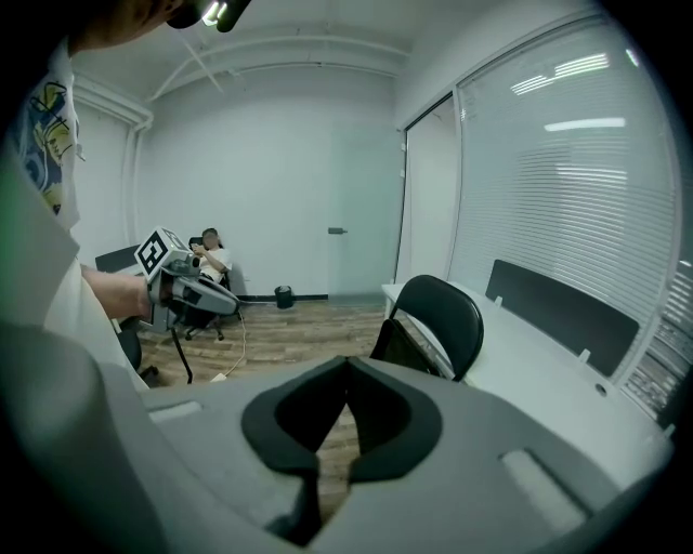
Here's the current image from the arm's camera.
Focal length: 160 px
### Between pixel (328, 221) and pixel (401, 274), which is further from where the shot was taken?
I think pixel (401, 274).

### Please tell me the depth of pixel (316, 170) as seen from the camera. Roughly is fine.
I'd estimate 1.7 meters.

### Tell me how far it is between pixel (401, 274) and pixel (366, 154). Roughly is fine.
My estimate is 1.7 meters.

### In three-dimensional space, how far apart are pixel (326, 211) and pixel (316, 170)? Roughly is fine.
About 0.5 meters, straight-line.

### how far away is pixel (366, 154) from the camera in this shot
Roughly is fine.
1.6 meters, roughly.

